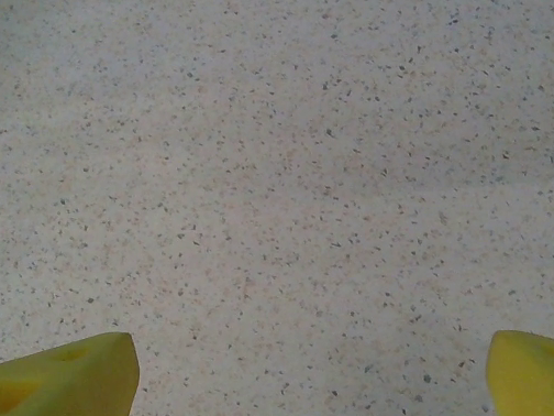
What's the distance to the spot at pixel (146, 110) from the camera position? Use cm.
30.3 cm.
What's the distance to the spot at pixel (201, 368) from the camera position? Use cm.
24.4 cm.
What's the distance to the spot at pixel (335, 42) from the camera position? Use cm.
27.1 cm.
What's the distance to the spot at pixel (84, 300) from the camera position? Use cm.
27.9 cm.
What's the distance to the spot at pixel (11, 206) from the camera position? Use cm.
31.8 cm.
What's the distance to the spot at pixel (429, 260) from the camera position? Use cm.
22.1 cm.
